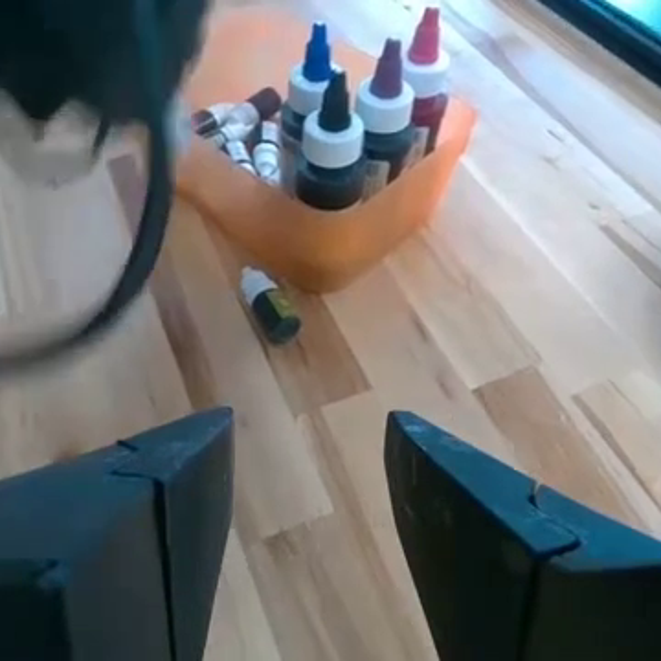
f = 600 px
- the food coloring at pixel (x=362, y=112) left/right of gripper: Right
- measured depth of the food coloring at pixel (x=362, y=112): 274 mm
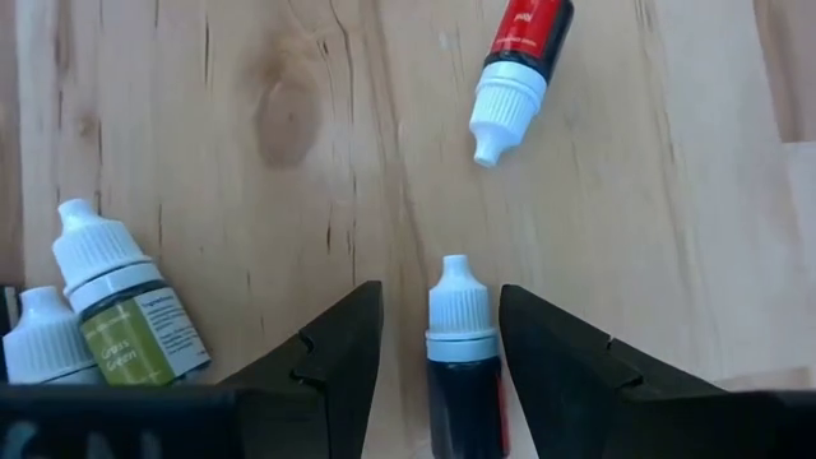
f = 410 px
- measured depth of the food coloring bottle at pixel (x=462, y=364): 94 mm
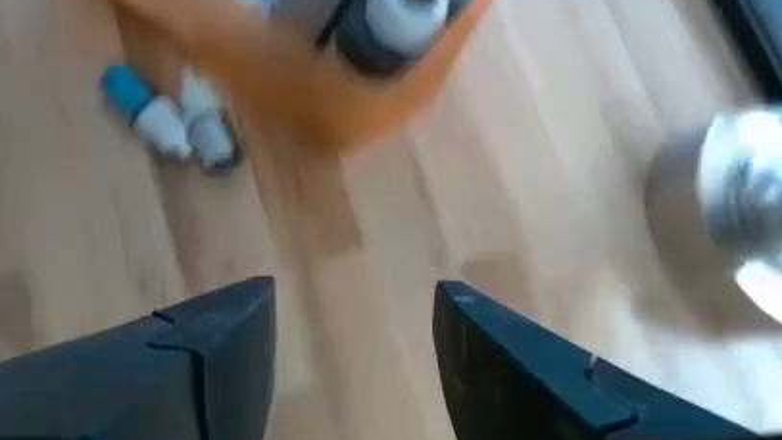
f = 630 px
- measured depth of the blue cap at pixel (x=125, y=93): 264 mm
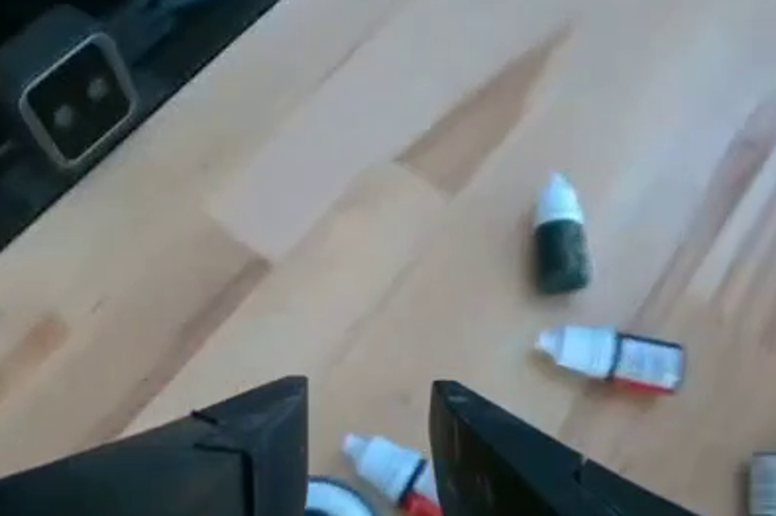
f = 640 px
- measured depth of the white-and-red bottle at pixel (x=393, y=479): 210 mm
